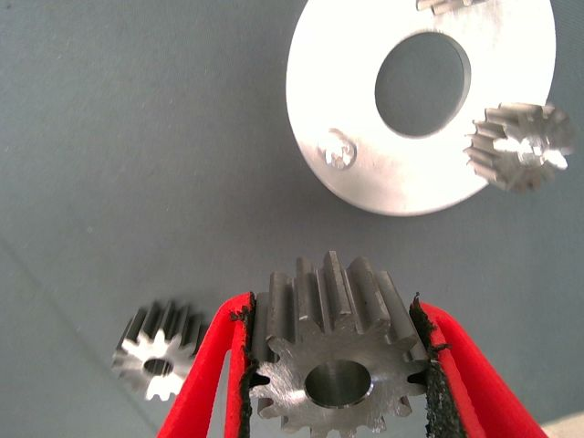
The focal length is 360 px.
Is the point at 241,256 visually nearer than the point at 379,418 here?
No

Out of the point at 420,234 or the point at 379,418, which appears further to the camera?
the point at 420,234

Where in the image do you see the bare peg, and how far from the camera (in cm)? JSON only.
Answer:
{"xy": [337, 150], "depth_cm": 19.3}

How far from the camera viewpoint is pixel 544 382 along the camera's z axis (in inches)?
12.41

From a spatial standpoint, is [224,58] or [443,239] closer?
[224,58]

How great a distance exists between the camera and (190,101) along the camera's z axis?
18.0cm

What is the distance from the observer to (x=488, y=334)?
0.278m

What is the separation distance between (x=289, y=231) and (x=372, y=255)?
0.058 meters

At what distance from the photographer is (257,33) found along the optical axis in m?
0.171

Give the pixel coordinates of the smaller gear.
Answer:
(333, 365)

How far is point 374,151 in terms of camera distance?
196 mm

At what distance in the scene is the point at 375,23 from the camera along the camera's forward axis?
16.9 centimetres

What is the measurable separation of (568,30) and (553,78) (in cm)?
2.3

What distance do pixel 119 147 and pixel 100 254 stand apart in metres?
0.065

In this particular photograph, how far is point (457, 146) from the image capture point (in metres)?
0.199

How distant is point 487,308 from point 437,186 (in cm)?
11.9

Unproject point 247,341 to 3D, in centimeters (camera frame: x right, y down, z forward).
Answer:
(-1.1, 2.6, 8.0)

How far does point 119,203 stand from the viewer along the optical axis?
19.6 cm

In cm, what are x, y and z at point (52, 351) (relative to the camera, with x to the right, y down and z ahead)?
(-15.9, 8.3, 22.8)
